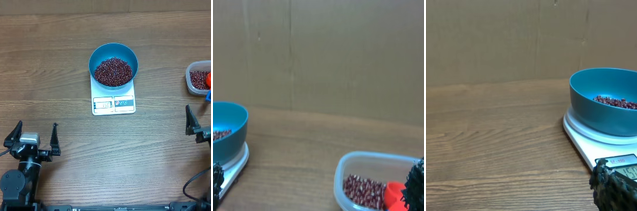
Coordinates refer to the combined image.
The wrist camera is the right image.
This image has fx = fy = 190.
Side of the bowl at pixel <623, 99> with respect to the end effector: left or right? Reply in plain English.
The lateral correction needed for the bowl at pixel <623, 99> is to the right.
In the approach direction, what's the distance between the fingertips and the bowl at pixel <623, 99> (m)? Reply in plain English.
The remaining forward travel before the fingers are even with the bowl at pixel <623, 99> is 0.289 m.
